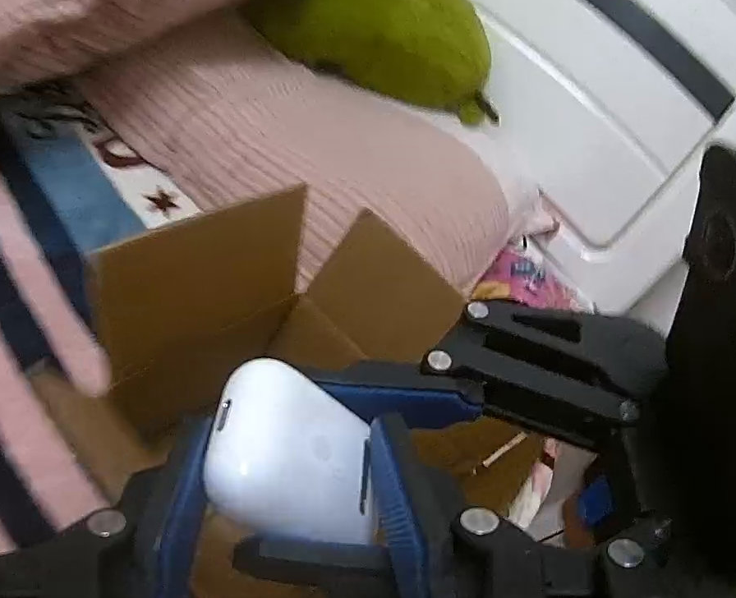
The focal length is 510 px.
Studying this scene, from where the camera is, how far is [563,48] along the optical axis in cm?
60.3

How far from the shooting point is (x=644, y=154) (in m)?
0.597

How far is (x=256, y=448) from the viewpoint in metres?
0.099

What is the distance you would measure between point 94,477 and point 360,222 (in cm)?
21.8

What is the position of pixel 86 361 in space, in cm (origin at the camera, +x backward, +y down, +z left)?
(-30.2, 4.4, 18.9)

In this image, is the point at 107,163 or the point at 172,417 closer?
the point at 172,417

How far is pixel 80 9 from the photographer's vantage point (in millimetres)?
310

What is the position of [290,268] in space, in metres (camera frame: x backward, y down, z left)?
(-0.276, -0.017, 0.043)

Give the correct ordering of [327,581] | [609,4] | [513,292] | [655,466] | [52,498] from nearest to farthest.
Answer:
[327,581] < [655,466] < [52,498] < [513,292] < [609,4]

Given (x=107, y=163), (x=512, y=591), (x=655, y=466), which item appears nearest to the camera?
(x=512, y=591)

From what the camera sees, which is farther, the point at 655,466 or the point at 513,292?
the point at 513,292

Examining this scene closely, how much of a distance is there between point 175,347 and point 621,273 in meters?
0.629

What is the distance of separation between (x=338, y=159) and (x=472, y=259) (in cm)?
16.1

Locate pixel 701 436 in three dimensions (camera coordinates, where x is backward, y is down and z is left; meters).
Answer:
(-0.110, 0.036, -0.091)

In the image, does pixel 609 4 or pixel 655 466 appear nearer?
pixel 655 466

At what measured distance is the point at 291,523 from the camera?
3.92 inches

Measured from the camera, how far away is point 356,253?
26.9 cm

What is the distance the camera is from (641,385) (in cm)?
13.3

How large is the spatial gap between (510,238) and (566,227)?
14.2cm

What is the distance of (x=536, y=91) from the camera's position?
0.641m

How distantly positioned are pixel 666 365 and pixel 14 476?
12.73 inches

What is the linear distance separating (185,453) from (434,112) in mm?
597

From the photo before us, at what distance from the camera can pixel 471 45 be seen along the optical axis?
1.864 feet
